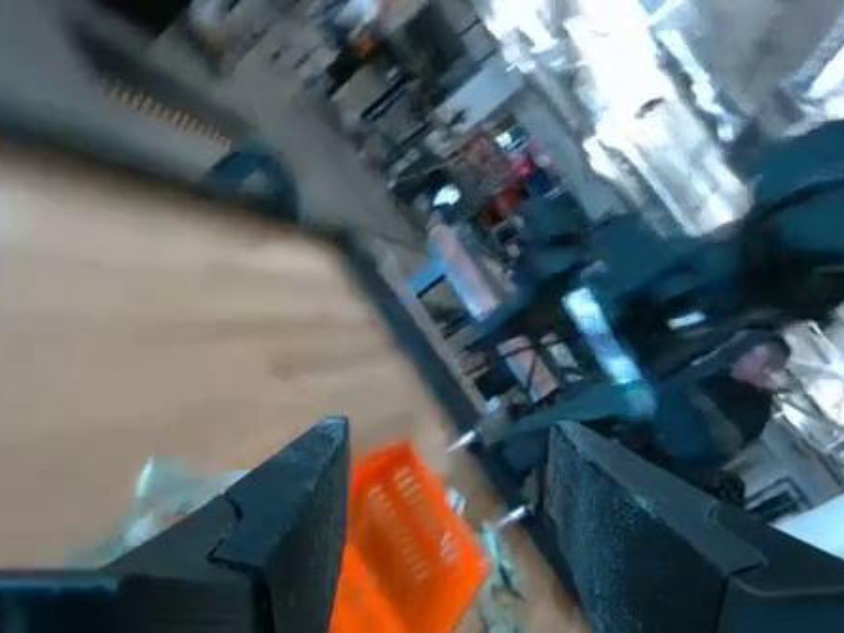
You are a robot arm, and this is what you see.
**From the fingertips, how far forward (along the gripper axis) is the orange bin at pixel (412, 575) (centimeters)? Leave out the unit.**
27.0

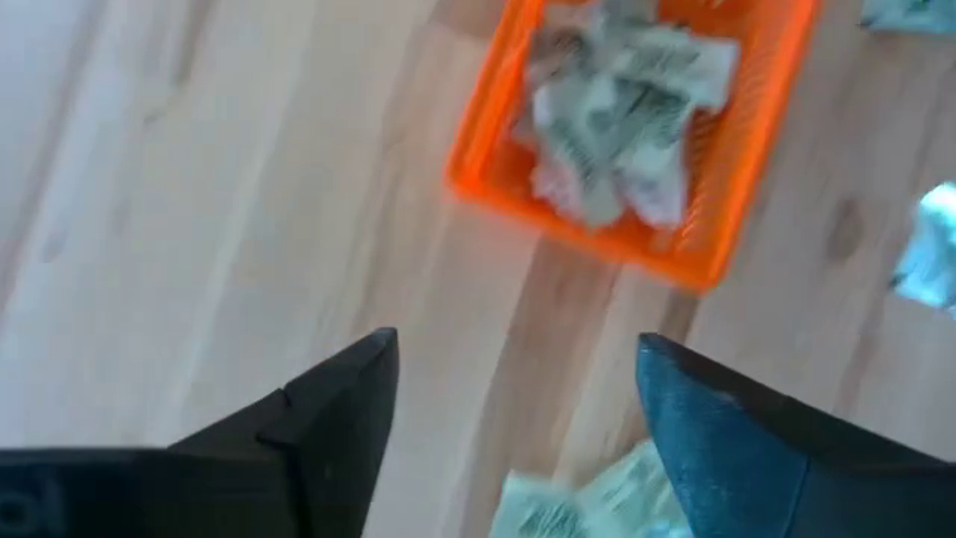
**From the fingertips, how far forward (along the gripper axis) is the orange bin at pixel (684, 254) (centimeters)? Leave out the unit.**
9.9

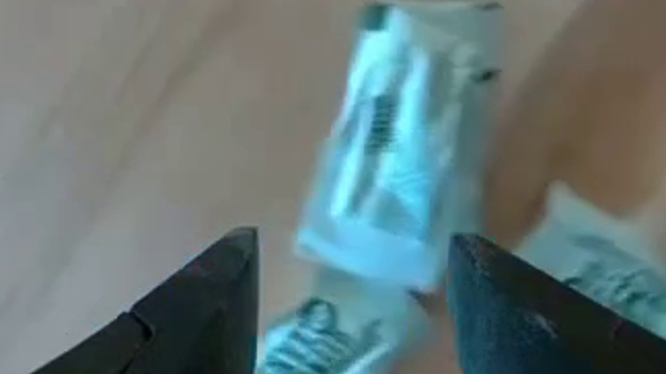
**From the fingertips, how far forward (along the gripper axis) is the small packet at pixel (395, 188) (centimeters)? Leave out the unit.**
4.5

